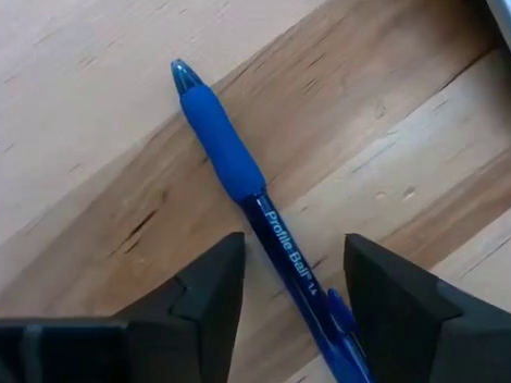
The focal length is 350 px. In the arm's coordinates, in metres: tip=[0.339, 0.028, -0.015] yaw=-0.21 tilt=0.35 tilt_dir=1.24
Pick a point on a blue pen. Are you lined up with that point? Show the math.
Blue pen: pixel (245, 187)
Going straight down, the gripper lands at: (300, 251)
Error right in the picture ≈ -0.017 m
Error up in the picture ≈ 0.020 m
Picture right, in the arm's axes = (cos(yaw), sin(yaw)) = (cos(-0.21), sin(-0.21)) = (0.978, -0.208)
Picture up, in the arm's axes = (-sin(yaw), cos(yaw)) = (0.208, 0.978)
Move = error right × picture right + error up × picture up = -0.017 × (0.978, -0.208) + 0.020 × (0.208, 0.978) = (-0.012, 0.023) m
New position = tip + move = (0.339, 0.028) + (-0.012, 0.023) = (0.327, 0.051) m
Distance to move = √((-0.012)² + 0.023²) = 0.026 m
Lined up (within 0.02 m)? 0.026 ≥ 0.02, so no
